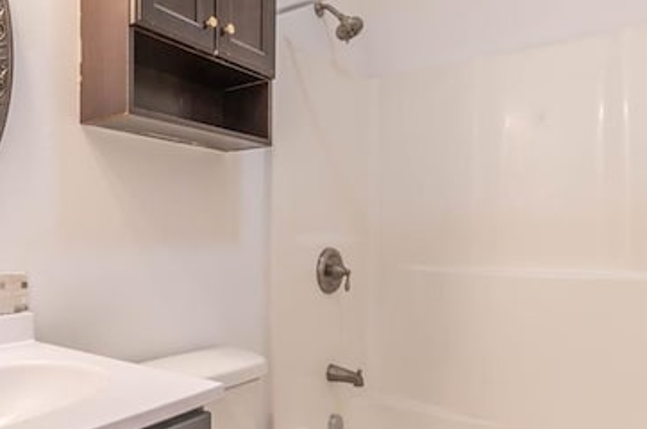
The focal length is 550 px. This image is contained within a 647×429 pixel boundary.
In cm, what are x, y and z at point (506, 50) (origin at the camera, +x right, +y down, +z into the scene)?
(68, -62, 223)

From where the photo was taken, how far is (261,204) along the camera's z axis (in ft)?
5.87

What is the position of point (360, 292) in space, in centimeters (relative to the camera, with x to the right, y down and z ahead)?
(14, 33, 234)

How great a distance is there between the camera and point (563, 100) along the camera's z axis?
6.93 ft

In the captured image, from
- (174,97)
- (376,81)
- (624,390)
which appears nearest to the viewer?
(174,97)

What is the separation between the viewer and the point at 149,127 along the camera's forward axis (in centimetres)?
126

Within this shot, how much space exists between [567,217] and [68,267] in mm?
1698

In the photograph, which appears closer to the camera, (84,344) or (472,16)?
(84,344)

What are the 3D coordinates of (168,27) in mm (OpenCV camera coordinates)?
(-341, -410, 1166)

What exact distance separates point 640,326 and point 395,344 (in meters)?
0.84

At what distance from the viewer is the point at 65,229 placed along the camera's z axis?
3.77ft

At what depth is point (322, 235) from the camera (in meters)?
2.09

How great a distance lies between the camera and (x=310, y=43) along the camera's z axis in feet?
6.68

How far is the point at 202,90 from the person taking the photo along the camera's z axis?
154 cm

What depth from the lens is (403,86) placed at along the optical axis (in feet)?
7.81

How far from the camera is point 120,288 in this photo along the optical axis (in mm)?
1281

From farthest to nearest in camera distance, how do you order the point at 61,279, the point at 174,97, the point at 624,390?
the point at 624,390 > the point at 174,97 > the point at 61,279

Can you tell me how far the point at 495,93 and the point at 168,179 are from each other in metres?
1.37

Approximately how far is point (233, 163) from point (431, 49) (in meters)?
1.14

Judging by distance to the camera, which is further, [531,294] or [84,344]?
[531,294]

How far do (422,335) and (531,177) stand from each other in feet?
2.40

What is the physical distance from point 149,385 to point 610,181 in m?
1.77

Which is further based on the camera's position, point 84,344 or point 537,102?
point 537,102
